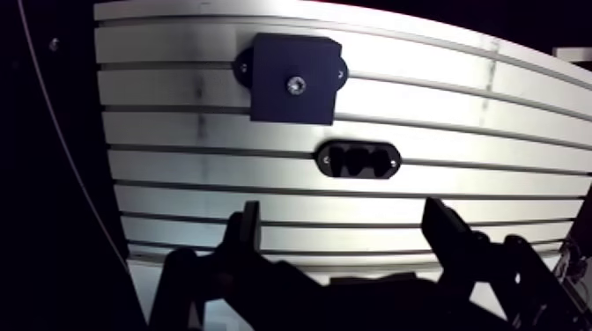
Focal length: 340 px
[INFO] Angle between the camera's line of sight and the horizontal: 63 degrees
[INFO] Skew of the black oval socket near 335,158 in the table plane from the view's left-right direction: 1 degree
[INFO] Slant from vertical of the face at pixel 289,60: 89 degrees
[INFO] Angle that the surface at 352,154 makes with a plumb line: 58 degrees
